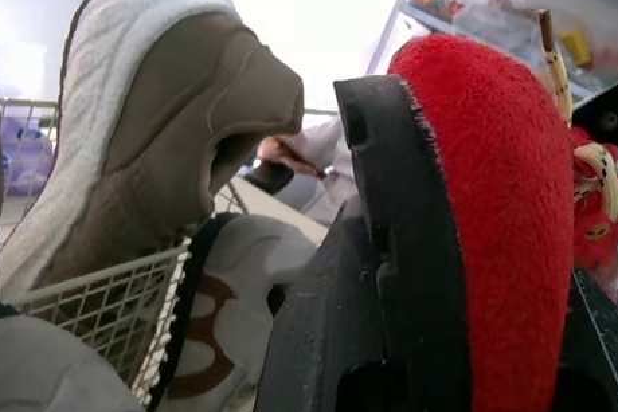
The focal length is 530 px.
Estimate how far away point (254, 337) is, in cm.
25.5
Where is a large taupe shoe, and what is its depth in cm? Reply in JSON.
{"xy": [172, 89], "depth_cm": 24.5}
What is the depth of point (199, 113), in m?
0.245
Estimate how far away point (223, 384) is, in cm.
25.3
